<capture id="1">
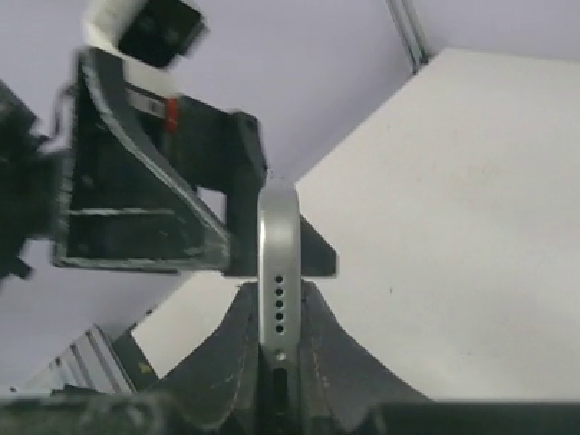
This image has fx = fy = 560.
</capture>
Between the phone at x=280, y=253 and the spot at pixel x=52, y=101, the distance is 74.0 cm.
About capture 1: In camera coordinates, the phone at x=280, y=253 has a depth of 11.2 cm.
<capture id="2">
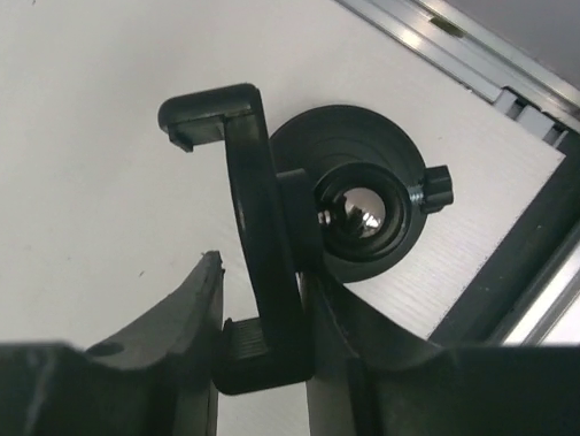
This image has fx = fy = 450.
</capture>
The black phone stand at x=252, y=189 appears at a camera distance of 11.4 cm.
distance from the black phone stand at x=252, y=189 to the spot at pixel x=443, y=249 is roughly 20.6 cm
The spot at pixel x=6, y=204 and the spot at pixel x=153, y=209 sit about 10.7 cm from each other.
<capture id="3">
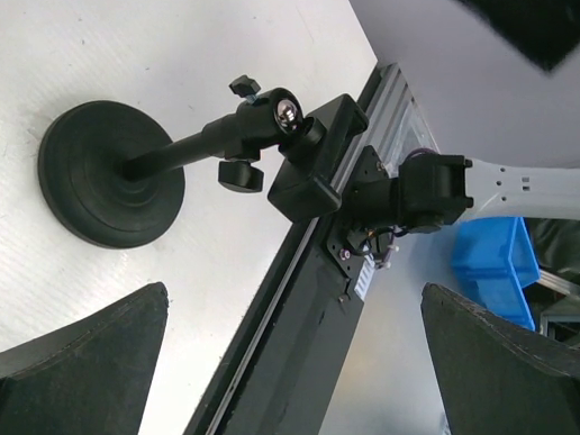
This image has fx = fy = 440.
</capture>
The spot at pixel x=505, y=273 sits 77.0 cm from the camera.
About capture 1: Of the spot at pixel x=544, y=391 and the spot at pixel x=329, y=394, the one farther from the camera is the spot at pixel x=544, y=391.
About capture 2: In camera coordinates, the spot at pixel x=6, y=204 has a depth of 30.1 cm.
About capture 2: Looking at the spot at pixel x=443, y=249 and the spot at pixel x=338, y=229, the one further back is the spot at pixel x=443, y=249.
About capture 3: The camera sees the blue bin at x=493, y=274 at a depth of 79.0 cm.
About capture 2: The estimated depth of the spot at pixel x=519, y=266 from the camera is 29.6 cm.
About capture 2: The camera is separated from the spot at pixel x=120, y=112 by 29.0 cm.
